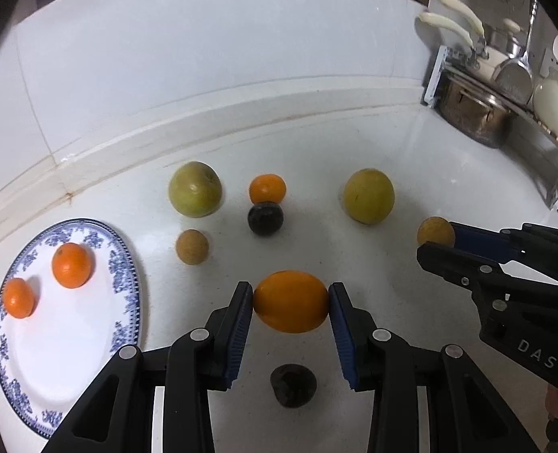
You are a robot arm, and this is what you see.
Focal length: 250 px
What is the distance between the camera and point (117, 182)?
A) 0.26 metres B) 0.53 metres
Answer: A)
Which of point (260, 353) and point (246, 309) is the camera farther from?
A) point (260, 353) B) point (246, 309)
Answer: A)
Work out how far point (246, 309) is from point (364, 402).
A) 0.11 metres B) 0.17 metres
Answer: A)
How far is point (300, 102) from where the picture was taken?
A) 0.18 metres B) 0.34 metres C) 0.62 metres
Answer: B)
Tell me the distance from the camera to point (194, 166).
A) 0.49 metres B) 0.20 metres C) 0.31 metres D) 0.13 metres
Answer: B)
Give me the depth of point (364, 402).
A) 0.13 metres B) 0.08 metres C) 0.19 metres
Answer: A)
Please give distance of point (300, 102) from point (260, 353).
A) 0.33 metres B) 0.58 metres
Answer: A)
please estimate depth for point (127, 143)
A) 0.47 metres B) 0.89 metres C) 0.25 metres
Answer: C)
